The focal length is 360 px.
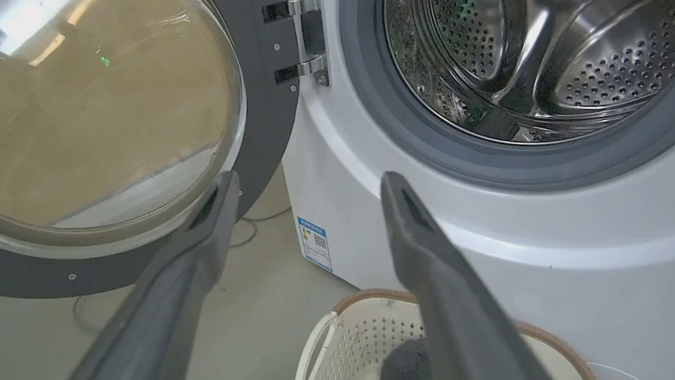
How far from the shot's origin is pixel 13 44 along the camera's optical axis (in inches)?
9.80

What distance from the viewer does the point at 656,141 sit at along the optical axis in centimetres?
29.2

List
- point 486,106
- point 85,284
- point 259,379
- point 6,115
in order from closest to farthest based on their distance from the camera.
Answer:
point 6,115 → point 85,284 → point 259,379 → point 486,106

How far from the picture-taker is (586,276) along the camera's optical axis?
0.371m

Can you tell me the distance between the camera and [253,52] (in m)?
0.379

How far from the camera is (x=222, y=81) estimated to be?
1.165ft

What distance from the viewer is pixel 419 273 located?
85 mm

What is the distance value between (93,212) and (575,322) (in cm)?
51.5

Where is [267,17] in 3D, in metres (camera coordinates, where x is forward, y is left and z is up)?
(0.376, 0.077, 0.190)

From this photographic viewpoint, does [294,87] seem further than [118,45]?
Yes

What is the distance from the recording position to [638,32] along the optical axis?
0.537 m

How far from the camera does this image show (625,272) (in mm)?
345

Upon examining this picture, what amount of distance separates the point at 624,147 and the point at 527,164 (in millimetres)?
82

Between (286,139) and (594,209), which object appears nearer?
(594,209)

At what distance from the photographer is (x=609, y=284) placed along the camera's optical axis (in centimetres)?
36.2

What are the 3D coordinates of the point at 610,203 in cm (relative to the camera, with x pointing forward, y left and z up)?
(33.9, -24.4, -1.2)

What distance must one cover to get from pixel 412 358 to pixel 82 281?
0.404 m

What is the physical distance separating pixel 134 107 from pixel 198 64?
74 mm

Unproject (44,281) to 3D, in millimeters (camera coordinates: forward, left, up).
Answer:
(352, 310, -99)

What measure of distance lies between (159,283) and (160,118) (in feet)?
1.025

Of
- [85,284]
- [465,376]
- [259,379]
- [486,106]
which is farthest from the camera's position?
[486,106]

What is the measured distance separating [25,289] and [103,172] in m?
0.157

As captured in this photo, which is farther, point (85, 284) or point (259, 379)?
point (259, 379)
